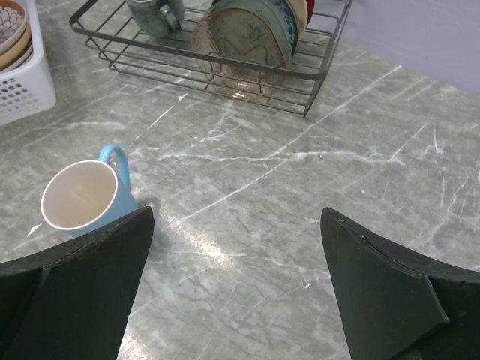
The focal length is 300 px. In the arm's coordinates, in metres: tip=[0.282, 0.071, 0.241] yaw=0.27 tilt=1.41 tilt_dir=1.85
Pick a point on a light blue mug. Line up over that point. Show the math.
Light blue mug: at (85, 196)
Spot straight below the gripper: (252, 294)
Gap right in the picture ≈ -0.198 m
Gap up in the picture ≈ 0.101 m
Picture right, in the arm's axes = (cos(yaw), sin(yaw)) = (cos(0.27), sin(0.27)) = (0.964, 0.267)
Picture up, in the arm's axes = (-sin(yaw), cos(yaw)) = (-0.267, 0.964)
Move = gap right × picture right + gap up × picture up = -0.198 × (0.964, 0.267) + 0.101 × (-0.267, 0.964) = (-0.218, 0.044) m
Target = tip + move = (0.282, 0.071) + (-0.218, 0.044) = (0.064, 0.115) m
Distance to move = √((-0.218)² + 0.044²) = 0.222 m
Lined up to begin with (within 0.02 m)? 0.222 ≥ 0.02, so no
